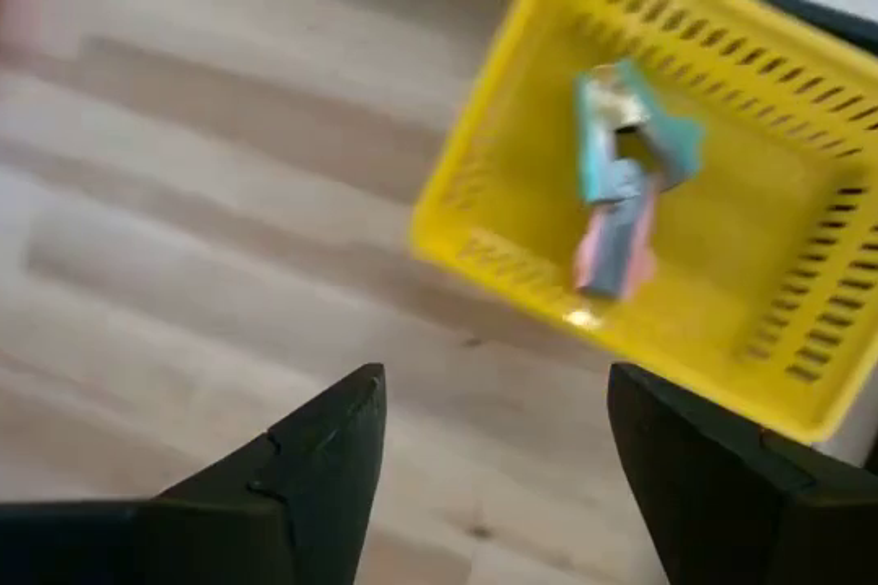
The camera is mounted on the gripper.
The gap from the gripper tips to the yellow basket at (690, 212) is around 15 cm.
